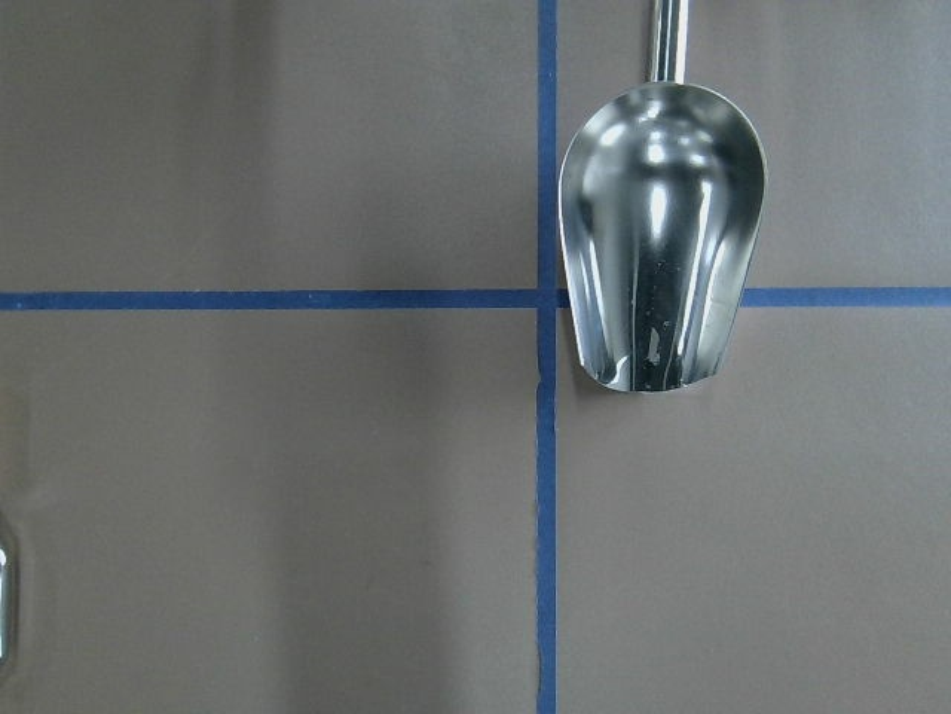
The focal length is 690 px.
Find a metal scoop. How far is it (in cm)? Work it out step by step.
Pixel: (661, 189)
Edges: (559, 195), (763, 195)
Size in pixels = 763 - 559 = 204 px
Actual size ≈ 9.6 cm
Depth = focal length × actual size / size in pixels = 690 × 9.6 / 204 = 32.5 cm
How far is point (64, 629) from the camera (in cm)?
36.8
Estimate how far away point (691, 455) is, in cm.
35.9
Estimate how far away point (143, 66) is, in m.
0.383
